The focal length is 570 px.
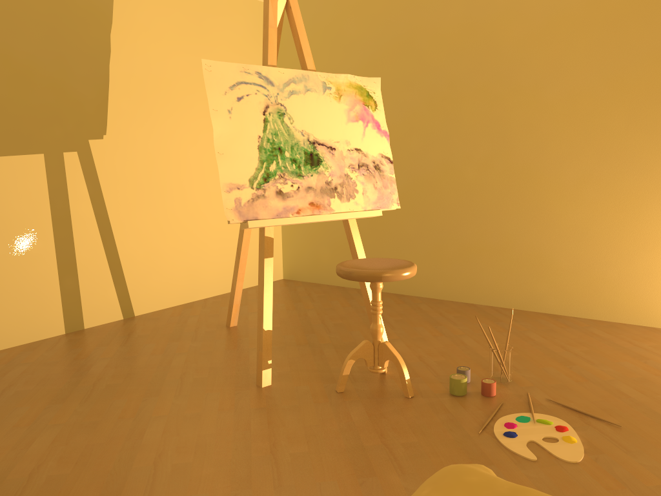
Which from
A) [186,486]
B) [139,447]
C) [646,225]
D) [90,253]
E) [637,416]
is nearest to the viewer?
[186,486]

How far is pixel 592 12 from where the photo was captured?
3336mm

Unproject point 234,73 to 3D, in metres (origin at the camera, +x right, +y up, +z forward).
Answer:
(-0.43, 0.78, 2.56)

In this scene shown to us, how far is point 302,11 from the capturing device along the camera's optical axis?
457 cm

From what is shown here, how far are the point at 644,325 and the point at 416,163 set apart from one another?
180 centimetres

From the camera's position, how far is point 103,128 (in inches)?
141

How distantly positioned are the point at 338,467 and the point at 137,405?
981 millimetres

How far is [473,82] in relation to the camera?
381cm

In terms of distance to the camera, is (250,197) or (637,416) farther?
(250,197)

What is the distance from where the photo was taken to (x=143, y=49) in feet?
12.4

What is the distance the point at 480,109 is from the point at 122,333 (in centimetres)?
269

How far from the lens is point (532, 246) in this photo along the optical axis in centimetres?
371

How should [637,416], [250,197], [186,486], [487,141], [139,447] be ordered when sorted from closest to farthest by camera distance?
[186,486] → [139,447] → [637,416] → [250,197] → [487,141]

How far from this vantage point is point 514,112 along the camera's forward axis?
12.1 ft

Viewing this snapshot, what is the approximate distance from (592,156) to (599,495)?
2.30 metres

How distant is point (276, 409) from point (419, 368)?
2.57 ft

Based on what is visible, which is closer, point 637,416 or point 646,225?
point 637,416

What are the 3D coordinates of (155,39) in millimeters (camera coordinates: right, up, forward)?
(-1175, 1396, 3838)

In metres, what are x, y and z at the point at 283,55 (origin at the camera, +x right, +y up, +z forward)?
(-0.39, 1.59, 4.74)

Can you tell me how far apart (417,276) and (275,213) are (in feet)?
6.28

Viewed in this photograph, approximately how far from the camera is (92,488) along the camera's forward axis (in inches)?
69.5

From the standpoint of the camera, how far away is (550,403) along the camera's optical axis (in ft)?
7.61

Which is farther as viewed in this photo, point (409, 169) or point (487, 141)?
point (409, 169)
